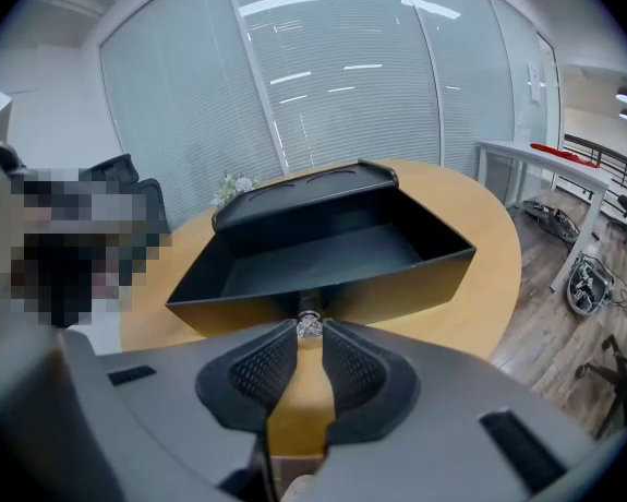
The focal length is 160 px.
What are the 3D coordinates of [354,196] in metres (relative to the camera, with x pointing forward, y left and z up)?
(0.179, -0.047, 0.061)

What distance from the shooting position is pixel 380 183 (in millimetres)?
174

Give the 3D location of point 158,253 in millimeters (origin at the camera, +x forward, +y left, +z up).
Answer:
(377, 454, -14)

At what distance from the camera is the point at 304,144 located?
815 mm

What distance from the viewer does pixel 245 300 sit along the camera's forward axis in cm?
11.7

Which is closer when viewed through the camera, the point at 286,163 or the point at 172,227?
the point at 286,163

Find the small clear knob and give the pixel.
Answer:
[308, 322]

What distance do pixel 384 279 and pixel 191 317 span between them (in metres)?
0.171

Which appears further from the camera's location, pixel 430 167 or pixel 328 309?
pixel 430 167

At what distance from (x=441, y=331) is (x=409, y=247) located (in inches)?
3.66

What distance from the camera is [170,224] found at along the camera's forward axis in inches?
38.07

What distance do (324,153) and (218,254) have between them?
34.87 inches

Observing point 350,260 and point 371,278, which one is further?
point 350,260

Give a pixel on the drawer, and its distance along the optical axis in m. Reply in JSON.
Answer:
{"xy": [327, 252], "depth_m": 0.195}

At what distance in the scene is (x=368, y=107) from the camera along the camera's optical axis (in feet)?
2.346

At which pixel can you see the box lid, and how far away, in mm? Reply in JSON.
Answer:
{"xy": [305, 198], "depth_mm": 190}

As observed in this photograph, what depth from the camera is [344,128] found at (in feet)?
2.552

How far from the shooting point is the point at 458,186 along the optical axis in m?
0.274

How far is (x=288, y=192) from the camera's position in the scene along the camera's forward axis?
0.752 ft

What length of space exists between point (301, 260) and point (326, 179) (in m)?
0.134
